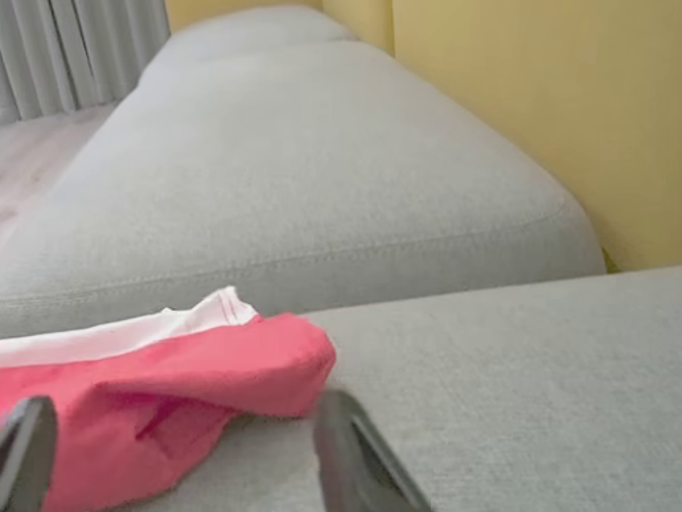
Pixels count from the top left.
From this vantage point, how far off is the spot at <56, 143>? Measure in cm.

268.9 centimeters.

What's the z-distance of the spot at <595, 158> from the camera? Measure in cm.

Depth: 66.0 centimeters.

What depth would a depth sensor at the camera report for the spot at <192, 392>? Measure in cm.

The depth is 22.5 centimeters.

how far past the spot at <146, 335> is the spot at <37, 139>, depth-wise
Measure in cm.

Around 246.7 centimeters deeper.

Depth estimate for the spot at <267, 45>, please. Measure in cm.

Close to 162.8 centimeters.

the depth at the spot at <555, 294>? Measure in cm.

The camera is 36.6 centimeters from the spot at <555, 294>.

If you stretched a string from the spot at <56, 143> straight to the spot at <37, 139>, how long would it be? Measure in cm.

My estimate is 17.6 centimeters.

